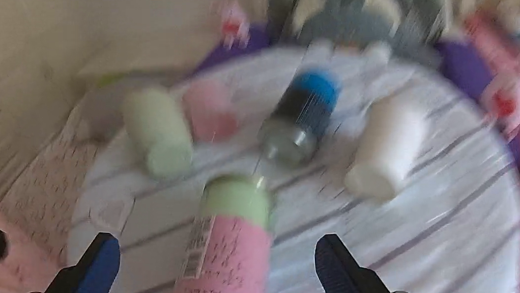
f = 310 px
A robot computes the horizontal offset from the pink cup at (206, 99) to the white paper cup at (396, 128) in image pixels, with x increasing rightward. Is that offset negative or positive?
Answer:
Positive
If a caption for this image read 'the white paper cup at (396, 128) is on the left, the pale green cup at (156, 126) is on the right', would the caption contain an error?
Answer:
Yes
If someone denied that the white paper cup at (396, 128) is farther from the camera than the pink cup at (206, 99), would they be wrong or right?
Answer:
Right
